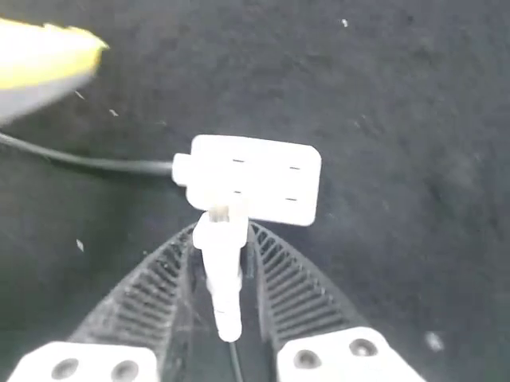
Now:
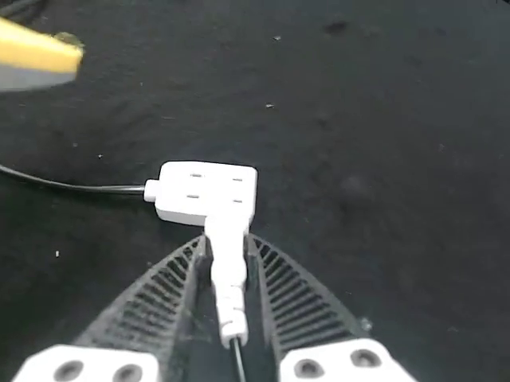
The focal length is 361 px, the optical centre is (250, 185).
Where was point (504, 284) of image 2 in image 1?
out of view
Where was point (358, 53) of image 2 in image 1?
out of view
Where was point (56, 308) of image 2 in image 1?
[87, 310]
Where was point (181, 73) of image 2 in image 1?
out of view
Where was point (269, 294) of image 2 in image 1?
on the gripper
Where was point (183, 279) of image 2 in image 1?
on the gripper
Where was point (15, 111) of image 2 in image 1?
hidden
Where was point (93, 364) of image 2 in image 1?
on the gripper
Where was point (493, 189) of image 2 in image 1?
out of view
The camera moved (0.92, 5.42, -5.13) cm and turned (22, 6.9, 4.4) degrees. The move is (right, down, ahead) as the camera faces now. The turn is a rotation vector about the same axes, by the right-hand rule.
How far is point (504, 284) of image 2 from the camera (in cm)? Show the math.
In image 1: out of view, so can't triangulate
Depth ≈ 20.3 cm
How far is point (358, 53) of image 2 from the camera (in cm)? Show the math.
In image 1: out of view, so can't triangulate
Depth ≈ 25.5 cm
